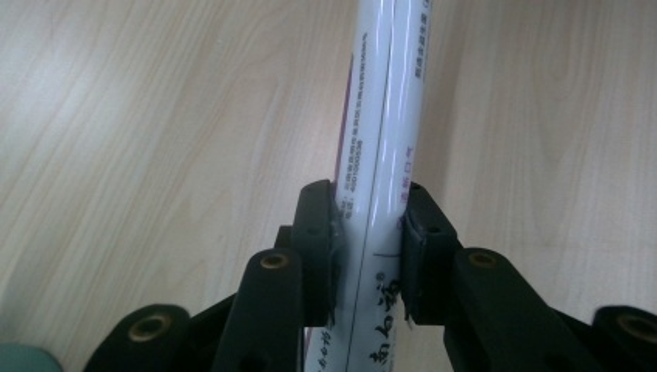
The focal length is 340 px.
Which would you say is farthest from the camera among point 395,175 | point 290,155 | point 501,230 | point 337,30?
point 337,30

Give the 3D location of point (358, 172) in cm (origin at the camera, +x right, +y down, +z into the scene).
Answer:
(0.7, -0.3, 8.2)

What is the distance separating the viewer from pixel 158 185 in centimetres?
19.5

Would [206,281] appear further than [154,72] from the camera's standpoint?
No

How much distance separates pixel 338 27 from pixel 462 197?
131mm

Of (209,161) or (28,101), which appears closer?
(209,161)

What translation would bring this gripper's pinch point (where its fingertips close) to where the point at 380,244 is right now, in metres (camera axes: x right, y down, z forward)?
(0.003, 0.007, -0.031)

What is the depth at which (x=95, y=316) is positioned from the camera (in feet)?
0.581

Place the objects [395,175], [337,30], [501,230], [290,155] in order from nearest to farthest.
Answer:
1. [395,175]
2. [501,230]
3. [290,155]
4. [337,30]

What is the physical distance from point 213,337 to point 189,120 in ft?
0.554

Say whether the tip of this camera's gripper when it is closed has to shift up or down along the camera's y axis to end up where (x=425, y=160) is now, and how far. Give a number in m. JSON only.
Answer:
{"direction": "up", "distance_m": 0.022}

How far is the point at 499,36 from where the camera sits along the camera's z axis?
20.3cm

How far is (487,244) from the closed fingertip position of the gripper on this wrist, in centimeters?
9.2

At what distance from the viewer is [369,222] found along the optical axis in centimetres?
8.3

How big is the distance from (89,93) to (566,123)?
0.291 meters

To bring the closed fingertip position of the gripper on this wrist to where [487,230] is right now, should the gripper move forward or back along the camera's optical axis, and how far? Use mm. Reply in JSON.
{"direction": "forward", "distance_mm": 57}

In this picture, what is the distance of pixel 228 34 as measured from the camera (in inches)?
8.72

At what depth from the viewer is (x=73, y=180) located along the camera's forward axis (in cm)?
20.1

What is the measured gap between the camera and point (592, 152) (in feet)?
0.580

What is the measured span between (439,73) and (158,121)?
6.82 inches

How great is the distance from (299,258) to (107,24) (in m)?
0.256

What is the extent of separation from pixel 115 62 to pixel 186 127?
0.077m

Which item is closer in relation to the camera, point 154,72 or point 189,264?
point 189,264

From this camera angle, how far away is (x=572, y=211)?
169 millimetres

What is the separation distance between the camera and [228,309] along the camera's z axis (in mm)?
69

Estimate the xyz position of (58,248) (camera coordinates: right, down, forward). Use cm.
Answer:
(-15.4, 3.6, 19.0)

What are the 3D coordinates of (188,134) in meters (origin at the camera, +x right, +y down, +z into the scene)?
(-0.085, -0.032, 0.203)
